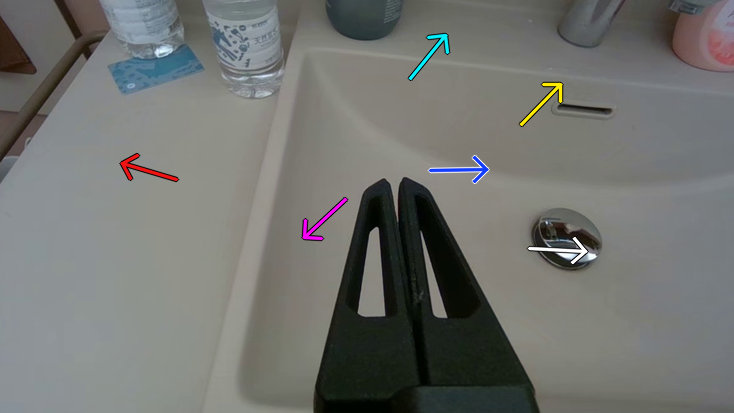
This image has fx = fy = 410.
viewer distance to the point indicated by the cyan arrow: 43.2 centimeters
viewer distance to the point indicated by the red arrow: 36.4 centimeters
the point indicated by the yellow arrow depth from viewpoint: 41.6 centimeters
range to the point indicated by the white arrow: 42.4 centimeters
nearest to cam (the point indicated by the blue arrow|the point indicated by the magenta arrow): the point indicated by the magenta arrow
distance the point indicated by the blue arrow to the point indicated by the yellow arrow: 11.6 centimeters
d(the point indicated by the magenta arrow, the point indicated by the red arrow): 18.4 centimeters
